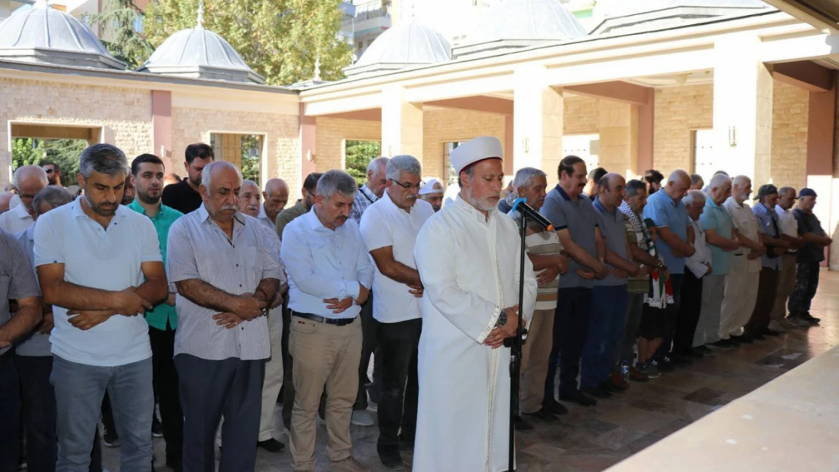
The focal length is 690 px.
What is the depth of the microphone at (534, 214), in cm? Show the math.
Edges: (514, 201), (553, 228)
True size across the view ≈ 24.3 cm
Size in pixels = √((553 − 514)² + (228 − 201)²) = 47 px
Distance from the camera = focal length × true size ÷ size in pixels = 690 × 24.3 ÷ 47 = 356.7 cm
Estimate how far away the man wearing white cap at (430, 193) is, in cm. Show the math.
Edges: (422, 186), (441, 205)
True size across the view ≈ 27.1 cm
Size in pixels = √((441 − 422)² + (205 − 186)²) = 27 px
Distance from the camera = focal length × true size ÷ size in pixels = 690 × 27.1 ÷ 27 = 692.6 cm
